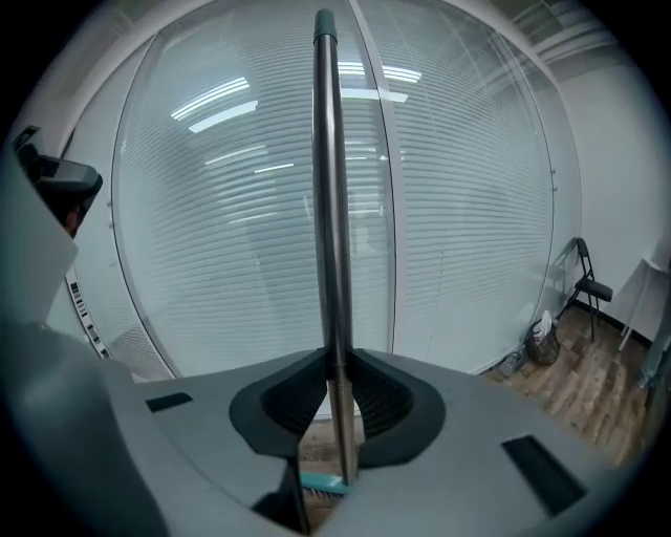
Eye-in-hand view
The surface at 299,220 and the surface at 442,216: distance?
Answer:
42.0cm.
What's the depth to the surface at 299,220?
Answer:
40.3cm.
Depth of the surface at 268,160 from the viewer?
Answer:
34.6cm.
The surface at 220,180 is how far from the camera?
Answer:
34.5cm.
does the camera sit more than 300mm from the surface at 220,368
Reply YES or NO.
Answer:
YES.
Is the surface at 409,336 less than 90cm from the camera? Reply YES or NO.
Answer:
YES.
